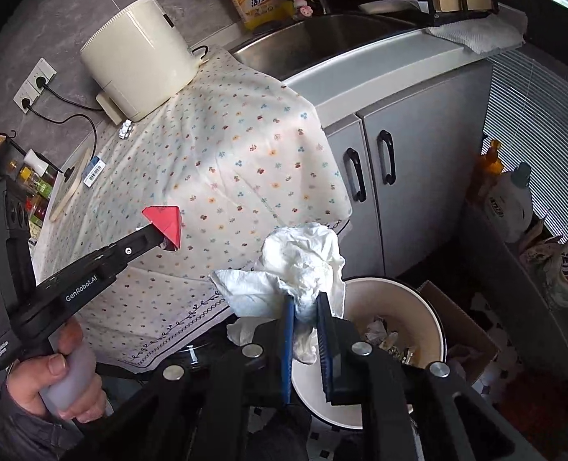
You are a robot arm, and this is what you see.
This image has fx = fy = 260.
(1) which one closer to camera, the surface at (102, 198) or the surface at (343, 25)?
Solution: The surface at (102, 198)
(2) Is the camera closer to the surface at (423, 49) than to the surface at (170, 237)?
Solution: Nope
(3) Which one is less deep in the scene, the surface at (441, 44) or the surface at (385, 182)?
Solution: The surface at (441, 44)
